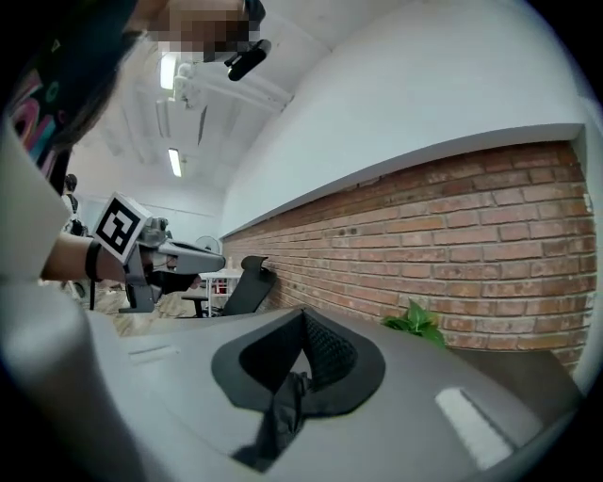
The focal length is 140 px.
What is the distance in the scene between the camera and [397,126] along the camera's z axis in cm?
38.3

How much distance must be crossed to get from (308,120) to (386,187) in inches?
30.23

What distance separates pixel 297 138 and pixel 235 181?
2399 mm

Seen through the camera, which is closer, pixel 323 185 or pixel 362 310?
pixel 362 310

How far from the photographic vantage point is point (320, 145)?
28.17 inches

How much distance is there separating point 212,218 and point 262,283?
3559 mm

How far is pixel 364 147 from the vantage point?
499mm

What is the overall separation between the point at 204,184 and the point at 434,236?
485.8cm

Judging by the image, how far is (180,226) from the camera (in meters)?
3.141

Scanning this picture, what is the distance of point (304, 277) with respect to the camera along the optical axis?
35.63 inches

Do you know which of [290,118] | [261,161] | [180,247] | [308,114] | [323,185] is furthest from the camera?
[261,161]

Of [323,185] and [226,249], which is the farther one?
[226,249]

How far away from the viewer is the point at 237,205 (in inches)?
83.38

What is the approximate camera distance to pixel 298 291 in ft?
3.073

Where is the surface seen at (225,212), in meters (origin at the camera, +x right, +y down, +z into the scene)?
(-1.890, -0.646, 3.164)

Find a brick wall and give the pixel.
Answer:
[490,227]

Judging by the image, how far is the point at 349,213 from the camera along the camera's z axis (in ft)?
2.286

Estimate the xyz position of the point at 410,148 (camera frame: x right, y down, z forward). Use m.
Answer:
(0.352, -0.300, 0.356)
